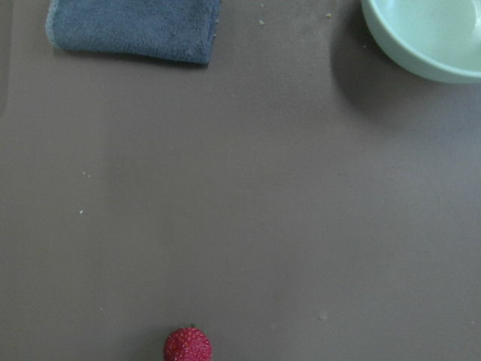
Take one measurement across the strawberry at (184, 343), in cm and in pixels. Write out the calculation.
Actual span ≈ 3.0 cm
Endpoints: (164, 343), (210, 343)
Apparent span = 210 − 164 = 46 px
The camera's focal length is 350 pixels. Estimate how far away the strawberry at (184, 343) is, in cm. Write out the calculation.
Distance = focal length × actual span / apparent span = 350 × 3.0 / 46 = 22.8 cm
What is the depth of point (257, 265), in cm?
24.8
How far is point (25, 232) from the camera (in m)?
0.260
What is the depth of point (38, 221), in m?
0.260
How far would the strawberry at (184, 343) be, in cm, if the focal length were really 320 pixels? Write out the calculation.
Distance = focal length × actual span / apparent span = 320 × 3.0 / 46 = 20.9 cm
